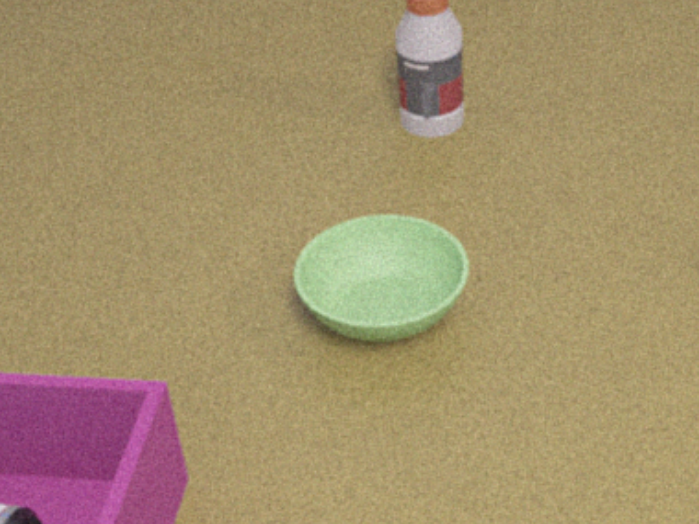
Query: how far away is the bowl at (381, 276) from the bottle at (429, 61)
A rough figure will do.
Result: That's roughly 0.18 m.
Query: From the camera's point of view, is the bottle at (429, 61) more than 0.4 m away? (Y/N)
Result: Y
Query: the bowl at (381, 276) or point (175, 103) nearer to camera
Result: Going with the bowl at (381, 276).
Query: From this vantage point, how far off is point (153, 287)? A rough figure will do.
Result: Roughly 0.86 m.
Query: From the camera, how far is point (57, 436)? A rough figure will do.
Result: I'd estimate 0.71 m.
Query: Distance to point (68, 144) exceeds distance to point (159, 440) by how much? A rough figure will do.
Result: Close to 0.32 m.
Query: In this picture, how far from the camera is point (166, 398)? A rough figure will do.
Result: Its depth is about 0.68 m.
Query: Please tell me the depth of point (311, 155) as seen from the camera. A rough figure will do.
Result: 0.96 m.
